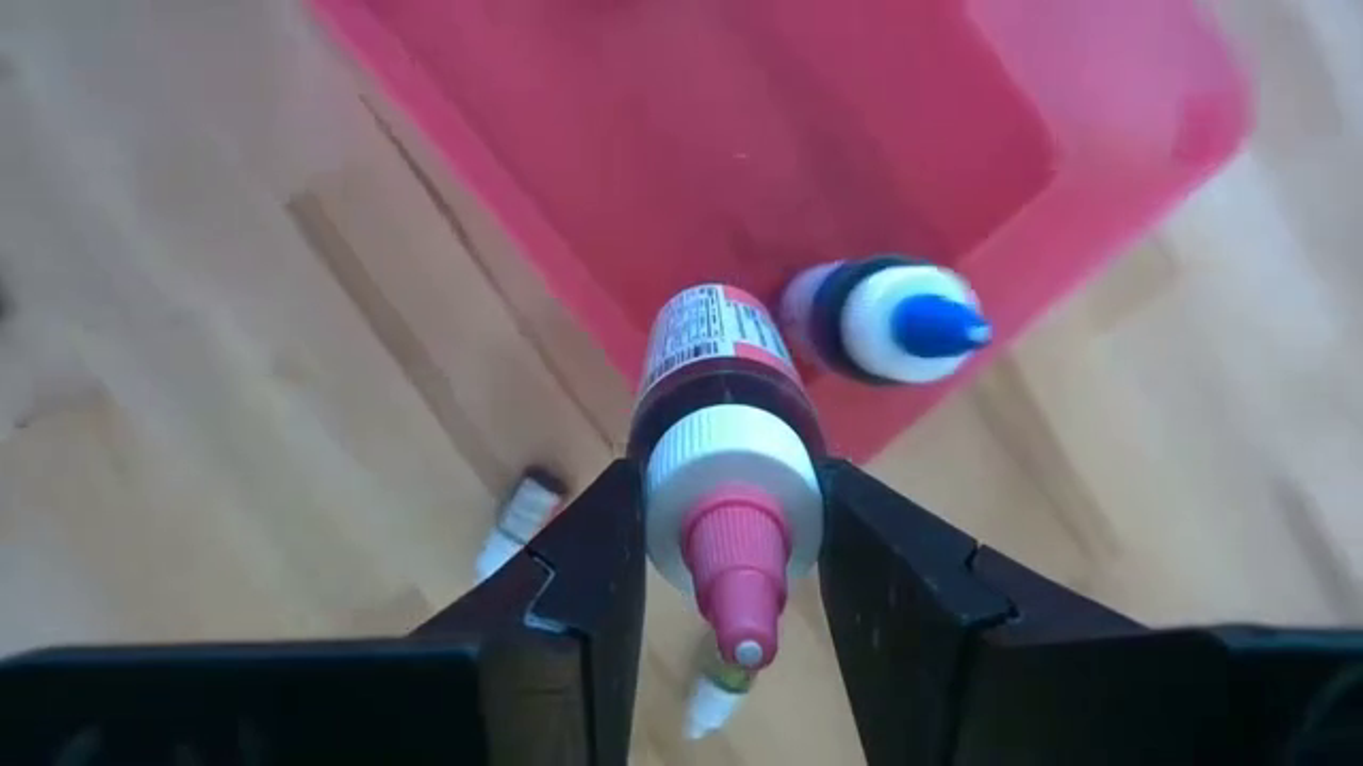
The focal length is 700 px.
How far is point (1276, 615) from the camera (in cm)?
28.5
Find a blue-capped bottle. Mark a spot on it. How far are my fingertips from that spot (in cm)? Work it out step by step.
Where the fingertips would meet: at (746, 499), depth: about 10.9 cm
Blue-capped bottle: at (882, 318), depth: about 15.9 cm
Ahead = object depth - fingertip depth = 15.9 - 10.9 = 5.0 cm
Right of the fingertips: about 3.6 cm
Down from the fingertips: about -3.3 cm
Distance = sqrt(ahead^2 + right^2 + down^2) = sqrt(5.0^2 + 3.6^2 + (-3.3)^2) = 7.0 cm
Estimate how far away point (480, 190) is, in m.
0.243
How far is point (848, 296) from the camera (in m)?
0.169
